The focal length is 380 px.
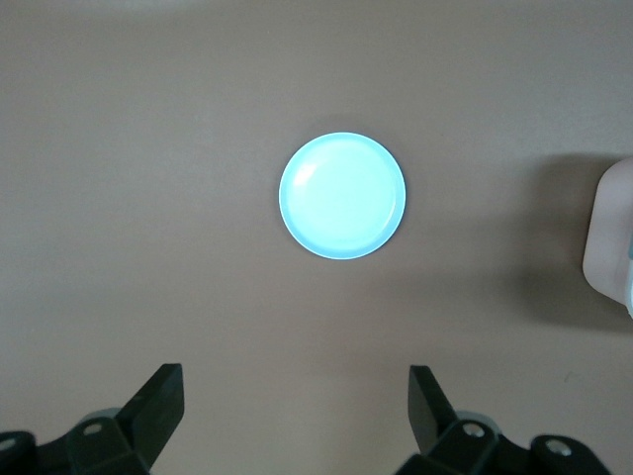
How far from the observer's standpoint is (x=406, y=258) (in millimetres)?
585

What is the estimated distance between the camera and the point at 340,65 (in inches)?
21.90

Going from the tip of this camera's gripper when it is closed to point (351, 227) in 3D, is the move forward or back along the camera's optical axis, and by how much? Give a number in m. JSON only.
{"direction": "forward", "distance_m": 0.414}

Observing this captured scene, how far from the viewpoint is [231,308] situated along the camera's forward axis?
617mm

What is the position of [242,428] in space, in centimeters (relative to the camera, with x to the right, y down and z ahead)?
(-13.0, 31.6, 64.4)

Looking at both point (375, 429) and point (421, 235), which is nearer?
point (421, 235)

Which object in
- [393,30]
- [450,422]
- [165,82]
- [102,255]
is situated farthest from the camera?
[102,255]

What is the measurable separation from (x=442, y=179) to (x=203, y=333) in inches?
17.68

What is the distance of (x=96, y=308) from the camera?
2.089ft

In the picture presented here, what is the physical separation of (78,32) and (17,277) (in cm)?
41.1

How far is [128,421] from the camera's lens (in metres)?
0.114

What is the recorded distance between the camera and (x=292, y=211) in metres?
0.579

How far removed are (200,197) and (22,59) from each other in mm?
349

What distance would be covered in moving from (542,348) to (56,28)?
892mm

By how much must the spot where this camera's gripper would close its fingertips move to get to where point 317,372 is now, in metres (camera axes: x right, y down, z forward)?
(0.008, 0.149, 0.455)

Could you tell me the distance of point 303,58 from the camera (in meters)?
0.559

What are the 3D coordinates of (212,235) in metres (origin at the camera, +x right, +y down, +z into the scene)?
(-0.169, -0.011, 0.604)

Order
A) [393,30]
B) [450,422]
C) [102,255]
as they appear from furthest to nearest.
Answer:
[102,255] > [393,30] > [450,422]

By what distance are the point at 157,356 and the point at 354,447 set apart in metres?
0.361

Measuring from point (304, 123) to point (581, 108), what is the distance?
394 millimetres

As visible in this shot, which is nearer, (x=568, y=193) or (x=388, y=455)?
(x=568, y=193)

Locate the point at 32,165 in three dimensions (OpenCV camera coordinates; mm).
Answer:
(-464, -123, 613)

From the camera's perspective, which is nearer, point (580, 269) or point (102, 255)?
point (580, 269)

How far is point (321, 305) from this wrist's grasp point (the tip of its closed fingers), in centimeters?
44.2

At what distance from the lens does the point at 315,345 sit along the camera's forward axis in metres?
0.614

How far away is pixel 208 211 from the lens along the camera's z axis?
600 mm

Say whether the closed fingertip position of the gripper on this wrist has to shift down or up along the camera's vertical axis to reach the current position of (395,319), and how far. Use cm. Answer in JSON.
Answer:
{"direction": "down", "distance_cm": 5.8}
